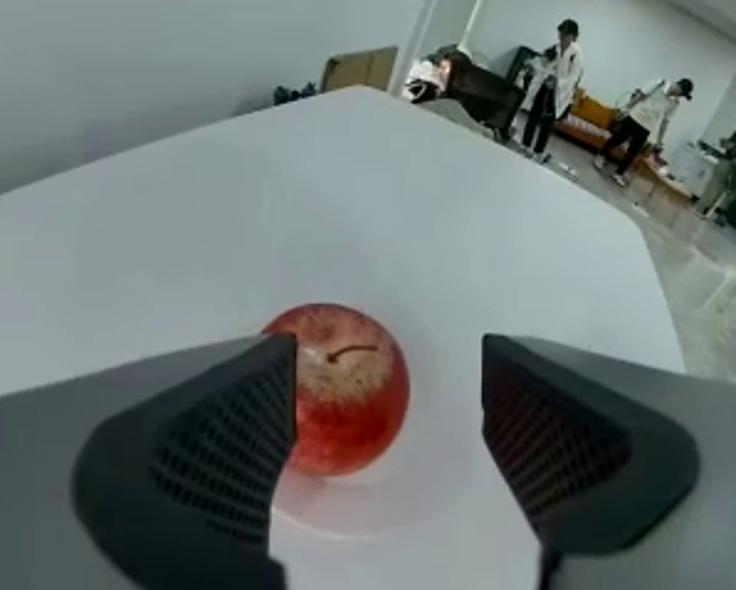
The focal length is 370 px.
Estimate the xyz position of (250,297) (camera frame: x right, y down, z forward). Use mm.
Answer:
(-83, 4, 266)

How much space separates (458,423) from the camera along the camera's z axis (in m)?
0.25

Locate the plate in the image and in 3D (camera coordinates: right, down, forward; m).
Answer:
(364, 502), at (-0.003, 0.111, 0.201)

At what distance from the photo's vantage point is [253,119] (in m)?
0.43

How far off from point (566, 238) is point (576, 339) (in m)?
0.18

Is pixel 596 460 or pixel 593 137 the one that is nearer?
pixel 596 460

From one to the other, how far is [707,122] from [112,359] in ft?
21.90

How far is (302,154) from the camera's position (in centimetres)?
41.1

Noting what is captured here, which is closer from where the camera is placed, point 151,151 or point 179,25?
point 151,151

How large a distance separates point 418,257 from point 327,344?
0.635ft

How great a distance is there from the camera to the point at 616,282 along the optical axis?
16.12 inches

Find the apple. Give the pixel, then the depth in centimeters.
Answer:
(334,393), 16.0 centimeters

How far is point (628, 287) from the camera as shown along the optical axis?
41.2 cm

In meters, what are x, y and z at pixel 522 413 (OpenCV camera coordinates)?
(0.035, 0.029, 0.086)

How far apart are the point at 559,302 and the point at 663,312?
171 millimetres

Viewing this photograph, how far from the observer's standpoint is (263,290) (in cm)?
27.4

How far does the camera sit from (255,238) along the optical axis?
0.30 metres

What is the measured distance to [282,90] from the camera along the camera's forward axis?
0.64 m

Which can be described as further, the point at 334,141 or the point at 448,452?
the point at 334,141
